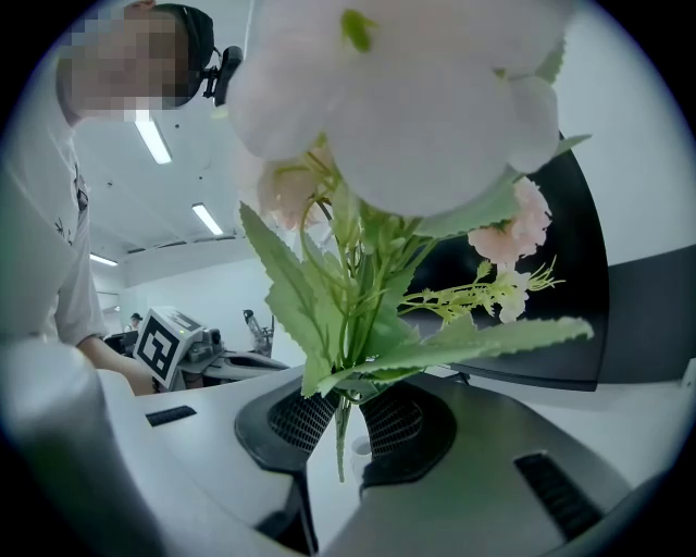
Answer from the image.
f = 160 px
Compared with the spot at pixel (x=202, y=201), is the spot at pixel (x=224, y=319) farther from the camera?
yep
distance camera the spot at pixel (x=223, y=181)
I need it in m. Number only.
2.17
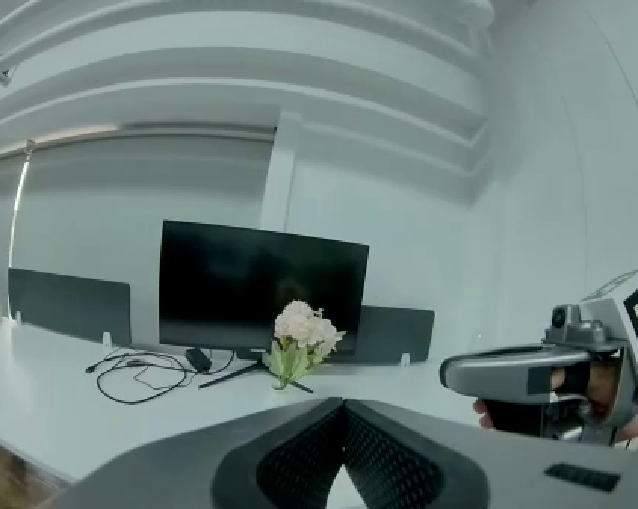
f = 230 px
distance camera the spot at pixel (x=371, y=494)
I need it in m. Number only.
0.06
